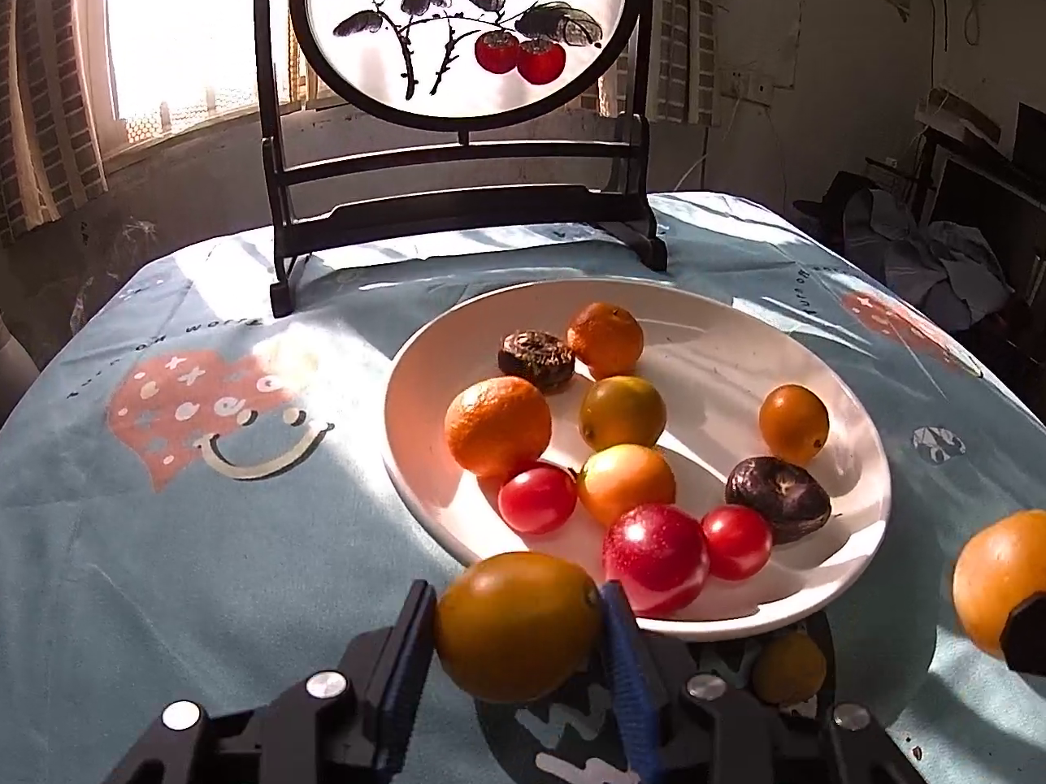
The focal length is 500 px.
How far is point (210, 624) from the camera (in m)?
0.17
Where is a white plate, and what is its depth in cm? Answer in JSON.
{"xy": [852, 437], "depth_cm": 22.6}
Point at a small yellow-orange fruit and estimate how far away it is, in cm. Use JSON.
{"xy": [787, 669], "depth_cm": 14.7}
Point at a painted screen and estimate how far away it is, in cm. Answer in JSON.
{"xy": [458, 39], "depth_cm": 31.3}
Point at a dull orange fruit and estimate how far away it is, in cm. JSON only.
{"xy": [517, 625], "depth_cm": 10.0}
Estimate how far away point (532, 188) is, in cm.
43.0
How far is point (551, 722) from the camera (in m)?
0.15
